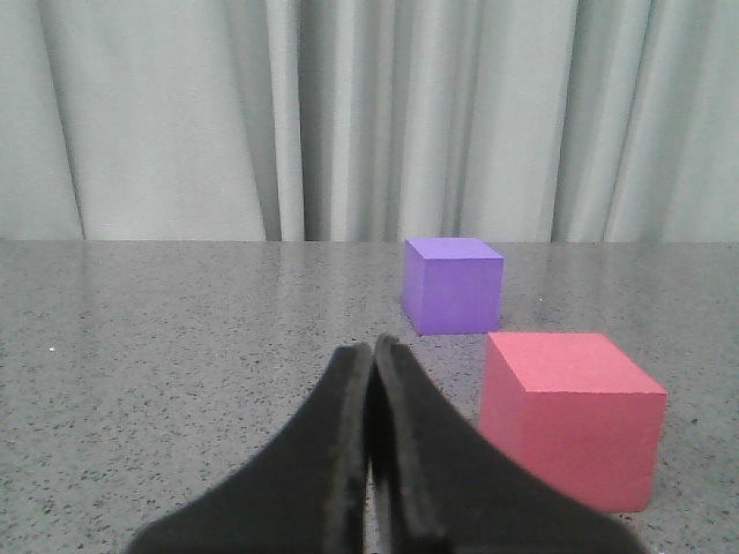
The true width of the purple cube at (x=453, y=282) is 0.08 m.
